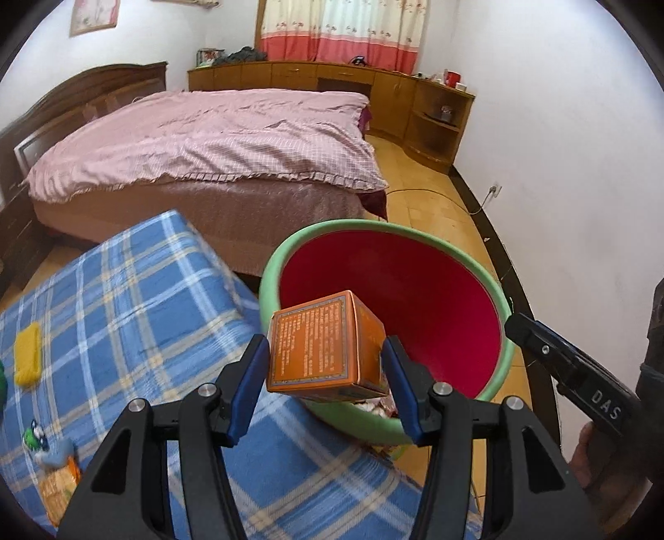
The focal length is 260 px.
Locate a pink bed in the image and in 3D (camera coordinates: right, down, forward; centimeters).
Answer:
[216, 141], at (-34.4, -40.6, 64.9)

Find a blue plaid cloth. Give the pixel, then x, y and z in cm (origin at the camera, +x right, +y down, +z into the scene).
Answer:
(137,299), at (-20.1, 2.6, 21.2)

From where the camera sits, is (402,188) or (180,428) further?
(402,188)

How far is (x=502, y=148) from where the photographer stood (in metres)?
1.143

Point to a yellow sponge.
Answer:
(28, 359)

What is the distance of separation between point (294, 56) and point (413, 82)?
53.83 inches

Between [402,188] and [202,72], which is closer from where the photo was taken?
[402,188]

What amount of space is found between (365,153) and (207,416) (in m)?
0.692

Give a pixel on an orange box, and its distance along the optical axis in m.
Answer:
(324,345), 0.105 m

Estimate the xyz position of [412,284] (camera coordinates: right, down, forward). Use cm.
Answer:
(11.2, 1.3, 33.1)

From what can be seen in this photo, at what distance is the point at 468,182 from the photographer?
63.53 inches

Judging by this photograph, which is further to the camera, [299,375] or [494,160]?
[494,160]

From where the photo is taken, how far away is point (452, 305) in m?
0.297

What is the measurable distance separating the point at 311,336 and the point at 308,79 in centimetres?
297.9

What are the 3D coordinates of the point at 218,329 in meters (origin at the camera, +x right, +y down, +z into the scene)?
(-0.095, 0.047, 0.204)

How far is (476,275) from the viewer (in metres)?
0.260

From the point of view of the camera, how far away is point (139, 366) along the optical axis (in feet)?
0.543

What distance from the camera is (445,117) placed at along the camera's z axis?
1799 millimetres

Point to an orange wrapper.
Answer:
(58,486)

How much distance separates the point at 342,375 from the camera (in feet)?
0.307

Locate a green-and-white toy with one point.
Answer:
(35, 436)

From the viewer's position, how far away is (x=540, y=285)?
816 mm

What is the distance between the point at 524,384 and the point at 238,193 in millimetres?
1214
